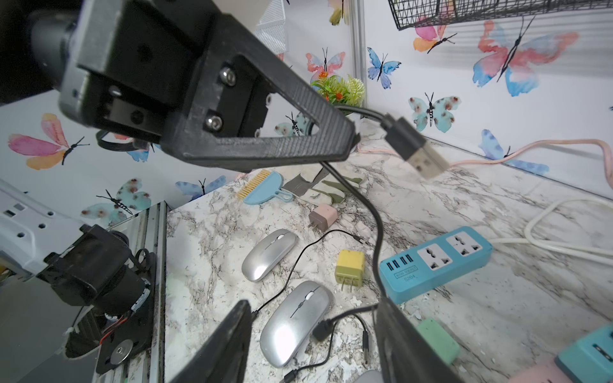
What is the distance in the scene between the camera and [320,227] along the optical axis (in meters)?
0.423

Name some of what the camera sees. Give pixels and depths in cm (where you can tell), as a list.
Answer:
- silver mouse (292,328): 28.5 cm
- black USB cable (376,212)

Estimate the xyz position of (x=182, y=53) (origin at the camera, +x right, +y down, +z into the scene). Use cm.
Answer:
(-5.4, -5.4, 9.1)

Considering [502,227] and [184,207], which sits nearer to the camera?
[502,227]

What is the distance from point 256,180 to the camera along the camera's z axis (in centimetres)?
59.9

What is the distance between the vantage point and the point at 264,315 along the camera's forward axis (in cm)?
33.0

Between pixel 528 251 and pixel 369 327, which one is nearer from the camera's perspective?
pixel 369 327

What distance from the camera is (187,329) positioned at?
1.106ft

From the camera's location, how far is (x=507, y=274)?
11.75 inches

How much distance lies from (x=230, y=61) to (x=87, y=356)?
1.552 ft

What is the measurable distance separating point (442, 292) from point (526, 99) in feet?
1.307

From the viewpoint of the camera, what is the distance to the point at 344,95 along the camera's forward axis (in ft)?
1.755

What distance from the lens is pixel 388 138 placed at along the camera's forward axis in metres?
0.084

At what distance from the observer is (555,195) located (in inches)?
14.83

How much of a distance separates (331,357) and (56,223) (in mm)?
394

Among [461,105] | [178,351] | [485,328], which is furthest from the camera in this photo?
[461,105]

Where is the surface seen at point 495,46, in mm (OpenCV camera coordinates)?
(373, -267, 426)

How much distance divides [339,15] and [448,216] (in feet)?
2.045
